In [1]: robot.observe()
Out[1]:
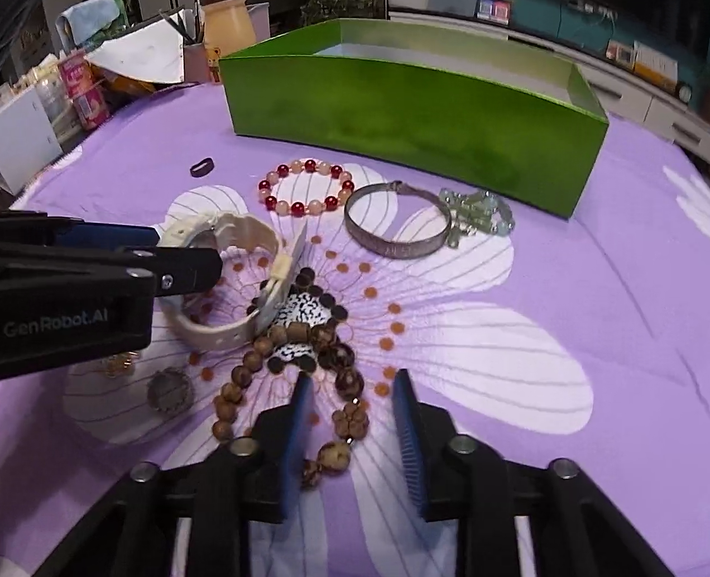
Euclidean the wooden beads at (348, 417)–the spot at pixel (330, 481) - 0.025 m
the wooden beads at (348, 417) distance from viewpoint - 0.121 m
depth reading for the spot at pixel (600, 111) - 0.148 m
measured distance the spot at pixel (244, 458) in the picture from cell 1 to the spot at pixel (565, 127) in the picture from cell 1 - 0.210 m
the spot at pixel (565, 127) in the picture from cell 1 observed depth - 0.150 m
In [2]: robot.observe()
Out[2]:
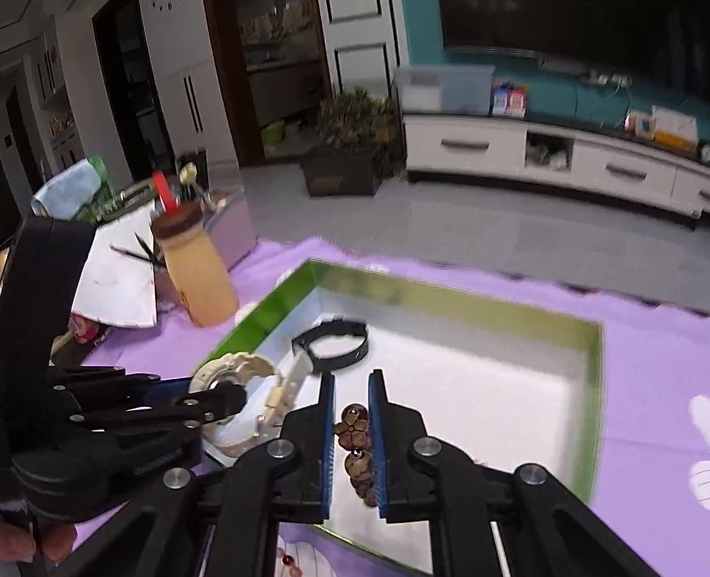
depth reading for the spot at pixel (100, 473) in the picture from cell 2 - 0.079 m
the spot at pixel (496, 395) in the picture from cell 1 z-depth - 0.127 m
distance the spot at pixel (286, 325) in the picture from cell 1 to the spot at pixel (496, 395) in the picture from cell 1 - 0.095 m
